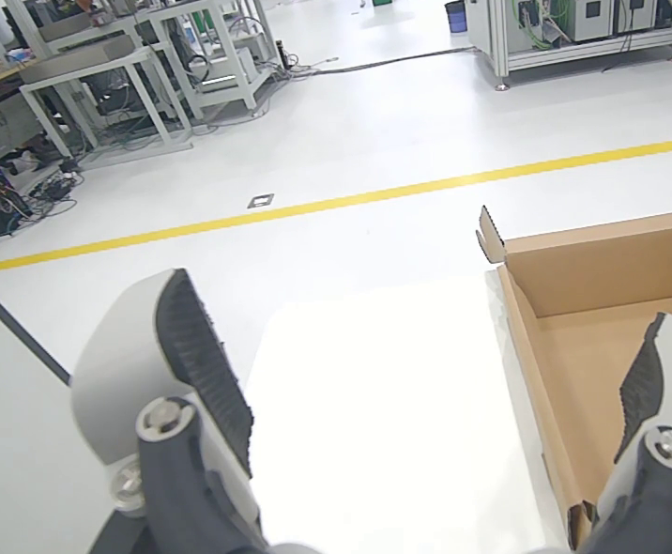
Can you see the table? Answer in JSON. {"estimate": true}
Please compute the straight-line distance between the point at (478, 487) and the point at (633, 11). (in meters) Answer in JSON. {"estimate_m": 3.33}
